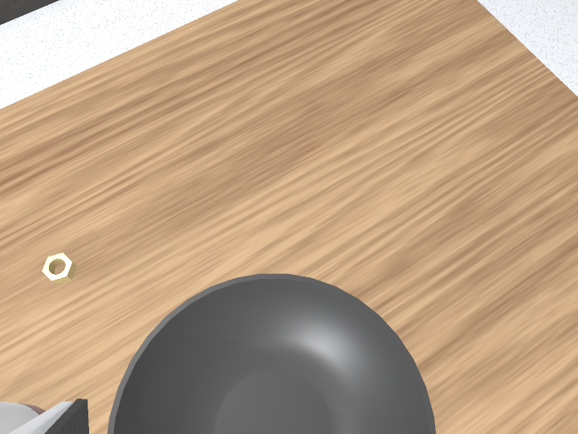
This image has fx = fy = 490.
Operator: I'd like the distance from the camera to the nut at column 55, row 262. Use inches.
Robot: Maybe 12.2 inches.
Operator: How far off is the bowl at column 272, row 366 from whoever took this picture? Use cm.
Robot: Close to 28.7 centimeters.
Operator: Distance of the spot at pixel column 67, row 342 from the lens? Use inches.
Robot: Roughly 11.6 inches.
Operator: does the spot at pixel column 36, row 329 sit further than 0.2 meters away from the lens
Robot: Yes.
